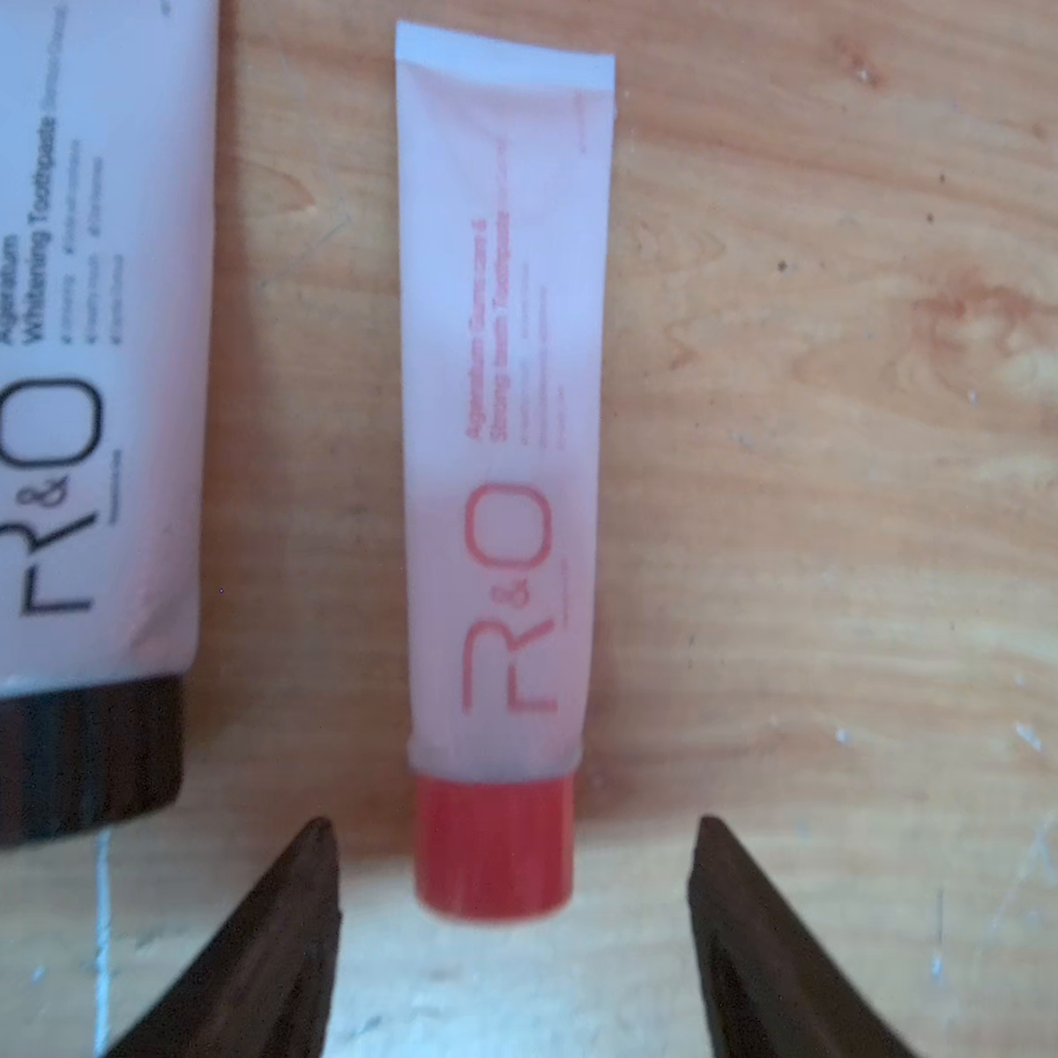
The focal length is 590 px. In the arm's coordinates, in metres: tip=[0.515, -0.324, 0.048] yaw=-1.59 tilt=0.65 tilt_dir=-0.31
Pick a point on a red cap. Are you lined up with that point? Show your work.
Red cap: at (493, 831)
Going straight down, the gripper lands at: (506, 851)
Gap right in the image ≈ -0.003 m
Gap up in the image ≈ 0.004 m
Image right, in the arm's axes = (cos(yaw), sin(yaw)) = (cos(-1.59), sin(-1.59)) = (-0.019, -1.000)
Image up, in the arm's axes = (-sin(yaw), cos(yaw)) = (1.000, -0.019)
Move = gap right × image right + gap up × image up = -0.003 × (-0.019, -1.000) + 0.004 × (1.000, -0.019) = (0.004, 0.003) m
Target = tip + move = (0.515, -0.324) + (0.004, 0.003) = (0.519, -0.321) m
Distance to move = √(0.004² + 0.003²) = 0.005 m
Lined up (within 0.02 m)? 0.005 < 0.02, so yes
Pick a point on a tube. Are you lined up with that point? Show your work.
Tube: at (504, 112)
Going straight down, the gripper lands at: (506, 851)
Gap right in the image ≈ 0.002 m
Gap up in the image ≈ 0.135 m
Image right, in the arm's axes = (cos(yaw), sin(yaw)) = (cos(-1.59), sin(-1.59)) = (-0.019, -1.000)
Image up, in the arm's axes = (-sin(yaw), cos(yaw)) = (1.000, -0.019)
Move = gap right × image right + gap up × image up = 0.002 × (-0.019, -1.000) + 0.135 × (1.000, -0.019) = (0.135, -0.005) m
Target = tip + move = (0.515, -0.324) + (0.135, -0.005) = (0.650, -0.329) m
Distance to move = √(0.135² + (-0.005)²) = 0.135 m
Lined up (within 0.02 m)? 0.135 ≥ 0.02, so no
